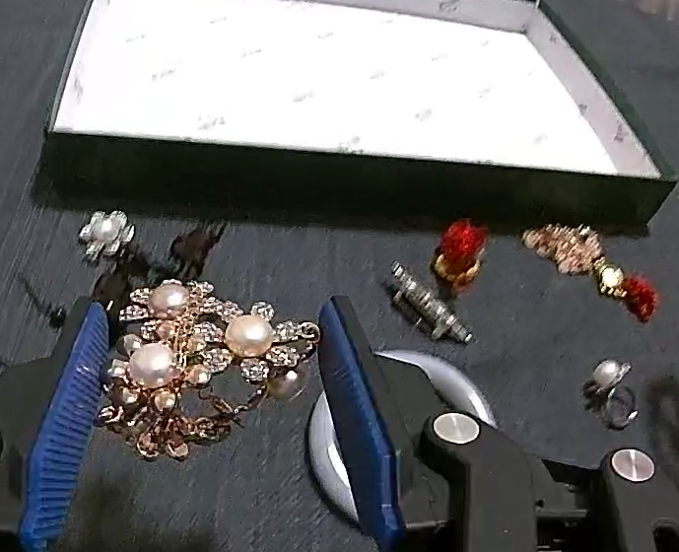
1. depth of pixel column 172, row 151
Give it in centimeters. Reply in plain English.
The depth of pixel column 172, row 151 is 23.3cm.
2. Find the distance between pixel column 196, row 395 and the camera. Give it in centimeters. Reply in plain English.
Pixel column 196, row 395 has a depth from the camera of 12.3cm.
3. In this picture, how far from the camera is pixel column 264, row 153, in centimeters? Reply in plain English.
The photo places pixel column 264, row 153 at a depth of 24.1cm.
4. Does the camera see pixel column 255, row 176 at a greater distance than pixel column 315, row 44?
nope
